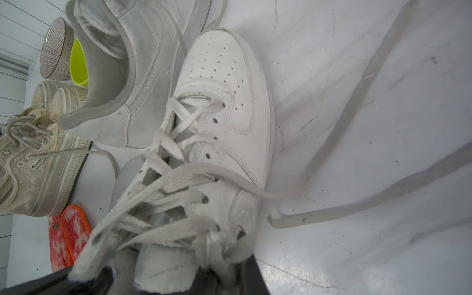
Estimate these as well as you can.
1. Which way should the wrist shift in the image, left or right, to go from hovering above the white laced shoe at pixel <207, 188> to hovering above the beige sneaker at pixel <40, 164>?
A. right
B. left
B.
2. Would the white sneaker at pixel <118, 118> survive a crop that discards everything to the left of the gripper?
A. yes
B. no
B.
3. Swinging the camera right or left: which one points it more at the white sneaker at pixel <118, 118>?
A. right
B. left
B.
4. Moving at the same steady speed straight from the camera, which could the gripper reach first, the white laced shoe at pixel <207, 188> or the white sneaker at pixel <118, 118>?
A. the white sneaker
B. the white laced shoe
B.
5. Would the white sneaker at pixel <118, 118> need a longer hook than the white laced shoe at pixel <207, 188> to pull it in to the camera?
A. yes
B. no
A.
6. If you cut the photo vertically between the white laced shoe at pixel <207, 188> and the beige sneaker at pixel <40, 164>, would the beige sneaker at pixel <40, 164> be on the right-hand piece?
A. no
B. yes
A.
